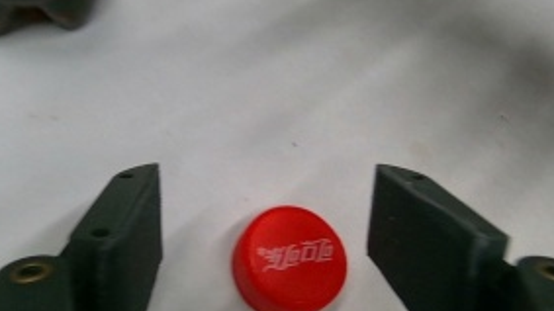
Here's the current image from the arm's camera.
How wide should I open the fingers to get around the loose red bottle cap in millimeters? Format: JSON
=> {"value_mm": 32}
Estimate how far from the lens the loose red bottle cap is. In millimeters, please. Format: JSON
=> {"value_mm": 112}
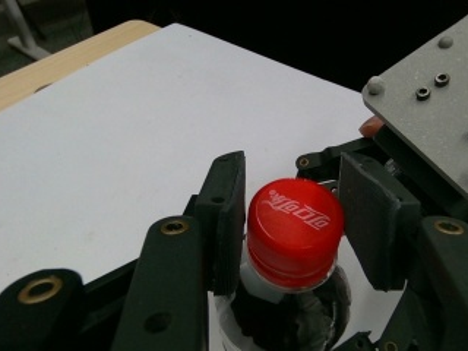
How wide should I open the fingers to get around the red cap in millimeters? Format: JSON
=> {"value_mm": 29}
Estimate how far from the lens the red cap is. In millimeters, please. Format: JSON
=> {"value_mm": 96}
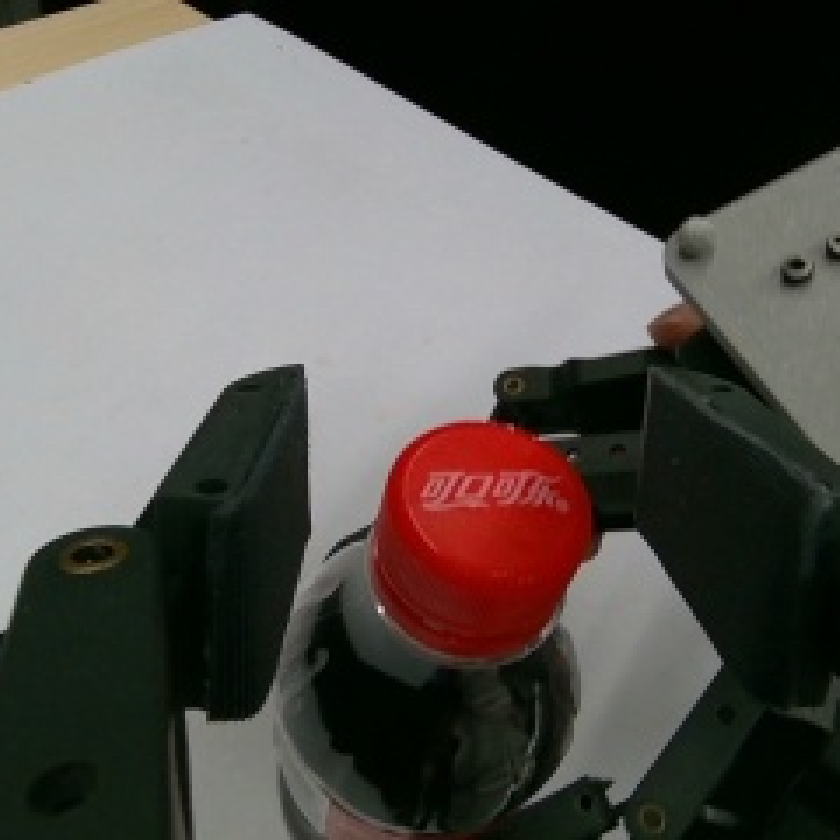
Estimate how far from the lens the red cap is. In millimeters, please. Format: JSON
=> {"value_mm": 102}
